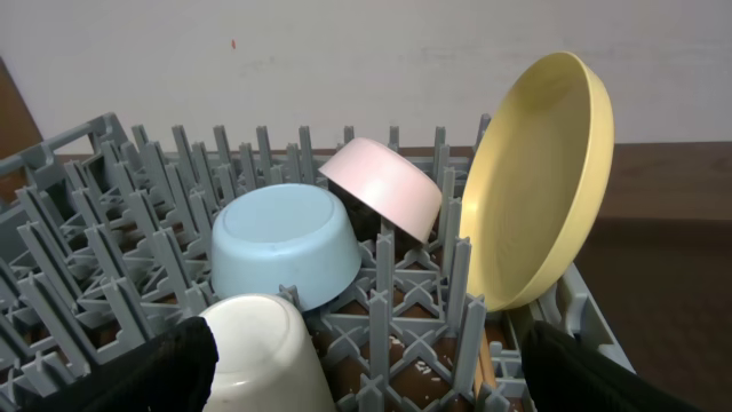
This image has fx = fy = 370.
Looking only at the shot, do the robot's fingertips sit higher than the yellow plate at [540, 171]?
no
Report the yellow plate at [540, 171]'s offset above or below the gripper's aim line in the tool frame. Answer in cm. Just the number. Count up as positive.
-2.6
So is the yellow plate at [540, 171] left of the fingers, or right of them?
right
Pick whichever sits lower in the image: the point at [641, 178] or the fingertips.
the fingertips
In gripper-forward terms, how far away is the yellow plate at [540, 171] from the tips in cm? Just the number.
19.0
